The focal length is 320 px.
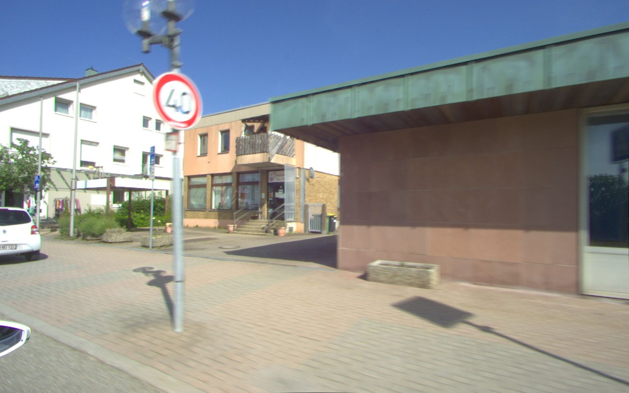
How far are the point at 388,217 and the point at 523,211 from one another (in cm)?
234

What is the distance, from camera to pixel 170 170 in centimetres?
2909

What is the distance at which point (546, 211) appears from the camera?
17.3 ft

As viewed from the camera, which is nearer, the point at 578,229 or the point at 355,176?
the point at 578,229

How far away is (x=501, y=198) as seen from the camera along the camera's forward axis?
559 centimetres

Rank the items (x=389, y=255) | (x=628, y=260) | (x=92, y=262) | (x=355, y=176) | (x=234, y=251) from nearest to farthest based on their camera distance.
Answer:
(x=628, y=260) → (x=389, y=255) → (x=355, y=176) → (x=92, y=262) → (x=234, y=251)

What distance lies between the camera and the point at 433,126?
620 cm

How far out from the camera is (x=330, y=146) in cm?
832

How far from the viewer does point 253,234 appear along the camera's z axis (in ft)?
55.0

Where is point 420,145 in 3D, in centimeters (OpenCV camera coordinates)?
(208, -108, 633)

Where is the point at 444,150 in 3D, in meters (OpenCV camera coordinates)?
(2.46, -0.94, 6.09)

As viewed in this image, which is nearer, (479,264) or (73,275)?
(479,264)

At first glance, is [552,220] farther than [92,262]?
No

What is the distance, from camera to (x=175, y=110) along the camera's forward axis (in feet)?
11.8

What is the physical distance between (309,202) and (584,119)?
14383mm

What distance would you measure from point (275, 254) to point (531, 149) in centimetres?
696

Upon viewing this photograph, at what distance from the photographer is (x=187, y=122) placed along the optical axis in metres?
3.71

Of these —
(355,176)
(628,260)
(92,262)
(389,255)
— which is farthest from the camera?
(92,262)

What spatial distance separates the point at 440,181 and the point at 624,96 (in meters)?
2.80

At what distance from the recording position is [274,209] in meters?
19.5

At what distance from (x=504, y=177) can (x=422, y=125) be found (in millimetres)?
1705

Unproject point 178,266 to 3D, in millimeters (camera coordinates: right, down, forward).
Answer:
(-3390, 1514, 7979)

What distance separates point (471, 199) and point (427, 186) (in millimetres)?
817
